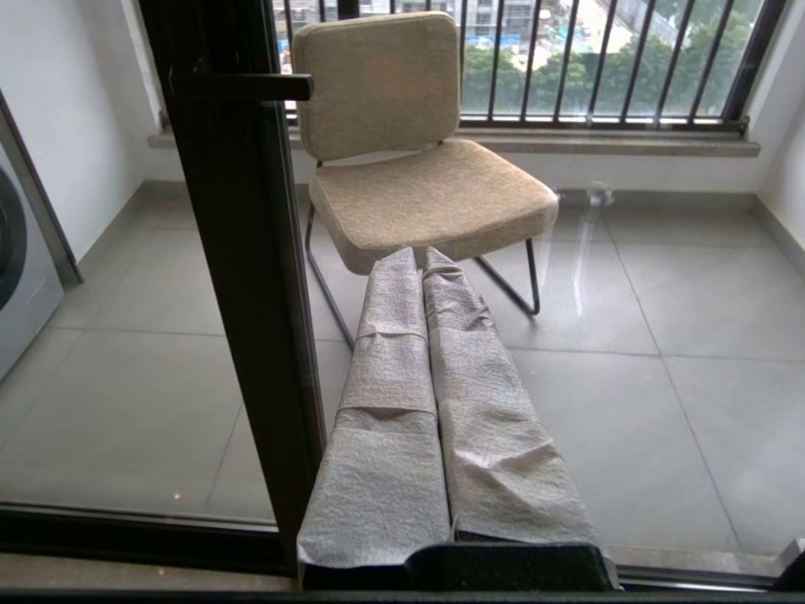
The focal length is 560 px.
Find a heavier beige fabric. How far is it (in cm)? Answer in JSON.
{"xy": [380, 61], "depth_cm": 162.2}
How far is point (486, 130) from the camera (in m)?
2.067
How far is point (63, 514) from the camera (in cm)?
118.8
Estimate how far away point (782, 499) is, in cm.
125.8
